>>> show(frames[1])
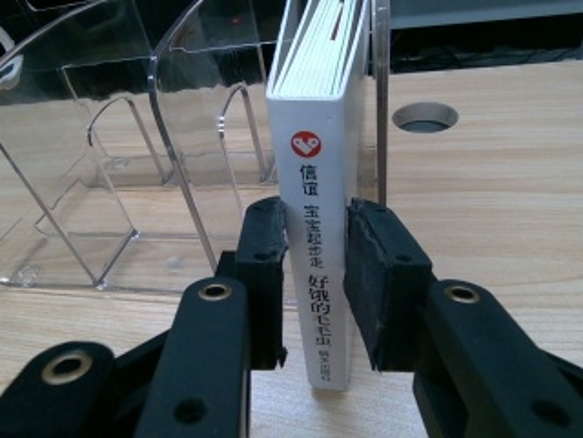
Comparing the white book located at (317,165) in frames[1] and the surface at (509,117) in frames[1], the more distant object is the surface at (509,117) in frames[1].
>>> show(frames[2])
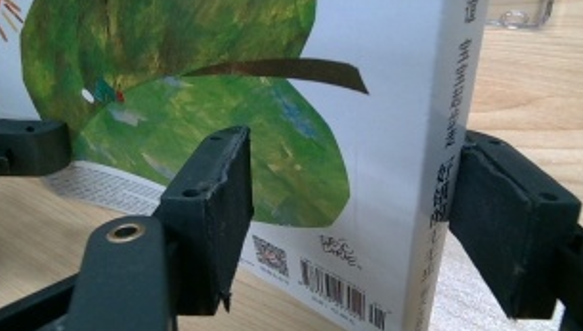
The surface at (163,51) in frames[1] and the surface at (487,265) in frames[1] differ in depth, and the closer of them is the surface at (163,51) in frames[1].
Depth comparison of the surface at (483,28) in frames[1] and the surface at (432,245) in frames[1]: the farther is the surface at (483,28) in frames[1].
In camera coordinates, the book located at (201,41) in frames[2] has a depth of 9 centimetres.
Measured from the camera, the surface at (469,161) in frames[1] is 27 centimetres away.
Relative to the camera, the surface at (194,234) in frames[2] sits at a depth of 7 centimetres.
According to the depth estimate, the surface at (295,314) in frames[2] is 15 centimetres from the camera.
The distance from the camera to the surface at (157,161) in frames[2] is 15 centimetres.
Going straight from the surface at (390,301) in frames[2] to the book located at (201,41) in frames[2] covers 7 centimetres.
